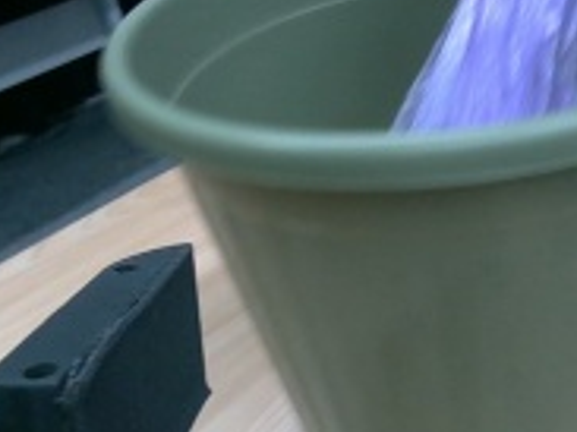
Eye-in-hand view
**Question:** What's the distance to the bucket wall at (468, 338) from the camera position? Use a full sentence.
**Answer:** The bucket wall at (468, 338) appears at a camera distance of 19.5 cm.

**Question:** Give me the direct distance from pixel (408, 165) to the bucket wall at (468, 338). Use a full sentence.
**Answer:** Between pixel (408, 165) and the bucket wall at (468, 338), the distance is 6.9 cm.

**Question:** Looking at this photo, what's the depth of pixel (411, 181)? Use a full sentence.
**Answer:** The range from the camera to pixel (411, 181) is 15.3 cm.

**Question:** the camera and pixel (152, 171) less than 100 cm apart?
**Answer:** no

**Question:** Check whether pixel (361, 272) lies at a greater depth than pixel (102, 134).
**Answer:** no

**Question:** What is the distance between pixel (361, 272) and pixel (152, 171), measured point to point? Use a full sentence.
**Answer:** In the real scene, pixel (361, 272) and pixel (152, 171) are separated by 183.1 cm, point to point.

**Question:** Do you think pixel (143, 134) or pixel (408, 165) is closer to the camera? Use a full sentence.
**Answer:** Between pixel (143, 134) and pixel (408, 165), the lens is nearest to pixel (408, 165).

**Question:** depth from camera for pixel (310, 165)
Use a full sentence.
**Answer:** Pixel (310, 165) lies at roughly 15.6 cm from the camera.

